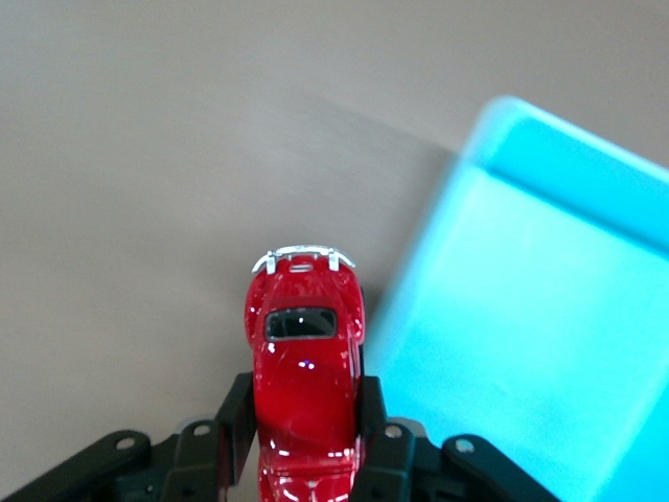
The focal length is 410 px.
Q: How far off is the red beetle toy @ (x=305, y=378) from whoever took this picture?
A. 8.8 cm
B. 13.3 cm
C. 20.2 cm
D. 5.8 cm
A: B.
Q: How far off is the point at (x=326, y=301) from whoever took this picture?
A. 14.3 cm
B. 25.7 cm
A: A.
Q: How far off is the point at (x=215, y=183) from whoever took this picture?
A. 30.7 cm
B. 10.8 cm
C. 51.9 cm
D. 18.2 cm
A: A.
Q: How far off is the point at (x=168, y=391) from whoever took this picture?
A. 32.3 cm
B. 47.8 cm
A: A.
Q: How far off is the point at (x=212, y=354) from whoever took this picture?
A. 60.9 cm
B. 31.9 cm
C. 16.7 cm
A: B.
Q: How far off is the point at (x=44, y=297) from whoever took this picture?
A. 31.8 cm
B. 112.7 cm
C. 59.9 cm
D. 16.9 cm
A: A.
